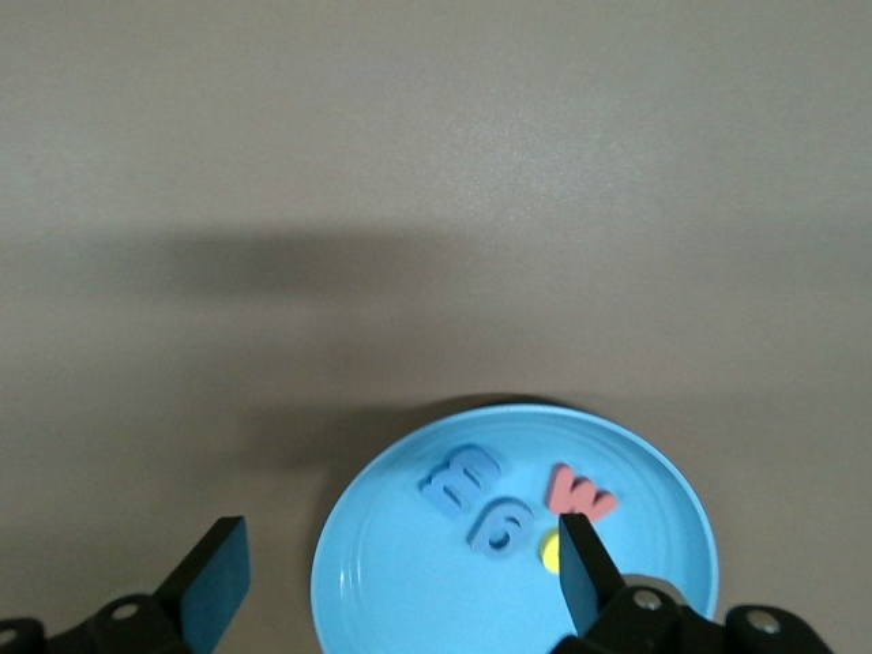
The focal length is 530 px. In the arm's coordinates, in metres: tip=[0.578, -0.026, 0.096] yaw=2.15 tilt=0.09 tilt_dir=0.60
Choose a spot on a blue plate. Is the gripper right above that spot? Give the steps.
Blue plate: pixel (416, 575)
Spot straight below the gripper: (414, 410)
Error right in the picture ≈ -0.001 m
Error up in the picture ≈ -0.088 m
Picture right, in the arm's axes = (cos(yaw), sin(yaw)) = (cos(2.15), sin(2.15)) = (-0.547, 0.837)
Picture up, in the arm's axes = (-sin(yaw), cos(yaw)) = (-0.837, -0.547)
Move = error right × picture right + error up × picture up = -0.001 × (-0.547, 0.837) + (-0.088) × (-0.837, -0.547) = (0.074, 0.047) m
New position = tip + move = (0.578, -0.026) + (0.074, 0.047) = (0.652, 0.021) m
Distance to move = √(0.074² + 0.047²) = 0.088 m
Lined up (within 0.02 m)? 0.088 ≥ 0.02, so no
